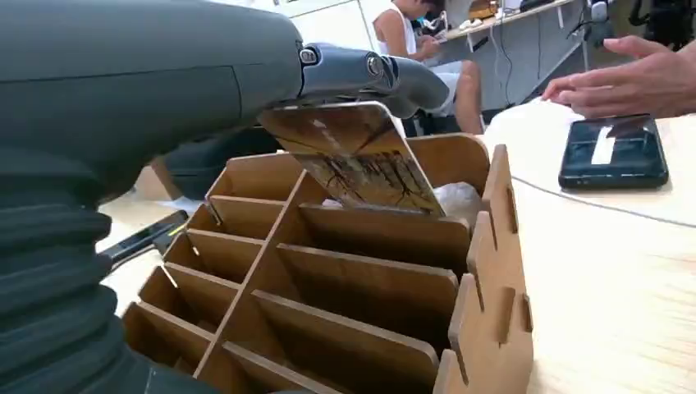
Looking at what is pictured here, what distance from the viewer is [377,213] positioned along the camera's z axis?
157 millimetres

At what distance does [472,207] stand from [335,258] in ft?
0.21

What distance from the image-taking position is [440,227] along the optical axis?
142 millimetres

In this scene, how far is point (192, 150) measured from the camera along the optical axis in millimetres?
614

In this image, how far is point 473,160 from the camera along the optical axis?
0.15 m

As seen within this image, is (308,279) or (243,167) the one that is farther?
(243,167)

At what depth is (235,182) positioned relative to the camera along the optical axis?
0.28 meters

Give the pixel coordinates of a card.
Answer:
(354, 156)

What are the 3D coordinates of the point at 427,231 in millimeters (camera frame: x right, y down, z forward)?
(30, 13, 147)

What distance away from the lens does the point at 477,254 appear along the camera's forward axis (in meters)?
0.12

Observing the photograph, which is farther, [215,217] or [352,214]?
[215,217]

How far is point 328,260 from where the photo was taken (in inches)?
6.25

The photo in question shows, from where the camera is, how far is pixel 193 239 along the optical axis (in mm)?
244

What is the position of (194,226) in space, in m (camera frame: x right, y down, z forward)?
(-0.119, 0.020, 0.261)

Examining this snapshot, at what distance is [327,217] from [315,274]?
0.095 ft

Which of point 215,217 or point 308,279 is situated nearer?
point 308,279

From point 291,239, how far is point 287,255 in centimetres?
1.4
